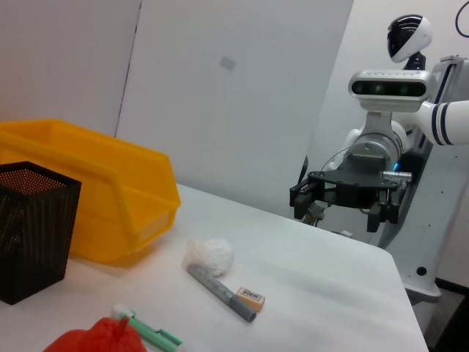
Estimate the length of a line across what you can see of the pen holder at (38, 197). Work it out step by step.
Real size ≈ 12.3 cm
Edges: (40, 166), (40, 290)
Apparent size = 290 - 166 = 124 px
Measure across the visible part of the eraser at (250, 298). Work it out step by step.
Real size ≈ 3.2 cm
Edges: (237, 292), (262, 305)
Apparent size = √((262 - 237)² + (305 - 292)²) = 28 px
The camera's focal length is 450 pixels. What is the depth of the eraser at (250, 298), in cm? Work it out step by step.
Distance = focal length · real size / apparent size = 450 · 3.2 / 28 = 51.4 cm
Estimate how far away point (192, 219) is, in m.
0.741
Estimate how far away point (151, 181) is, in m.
0.611
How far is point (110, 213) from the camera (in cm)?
49.3
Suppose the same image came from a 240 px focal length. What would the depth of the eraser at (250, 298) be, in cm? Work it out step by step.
Distance = focal length · real size / apparent size = 240 · 3.2 / 28 = 27.4 cm
